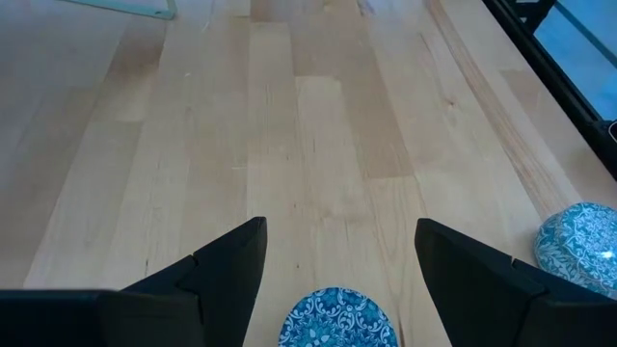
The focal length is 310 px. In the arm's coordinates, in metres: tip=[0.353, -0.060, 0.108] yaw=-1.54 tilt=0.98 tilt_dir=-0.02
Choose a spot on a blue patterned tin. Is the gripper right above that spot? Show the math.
Blue patterned tin: pixel (332, 318)
Spot straight below the gripper: (319, 295)
Offset right in the picture ≈ 0.007 m
Offset up in the picture ≈ -0.011 m
Picture right, in the arm's axes = (cos(yaw), sin(yaw)) = (cos(-1.54), sin(-1.54)) = (0.031, -1.000)
Picture up, in the arm's axes = (-sin(yaw), cos(yaw)) = (1.000, 0.031)
Move = offset right × picture right + offset up × picture up = 0.007 × (0.031, -1.000) + (-0.011) × (1.000, 0.031) = (-0.011, -0.007) m
Goal = tip + move = (0.353, -0.060) + (-0.011, -0.007) = (0.342, -0.067) m
Length of the move = √((-0.011)² + (-0.007)²) = 0.013 m
Lined up (within 0.02 m)? 0.013 < 0.02, so yes
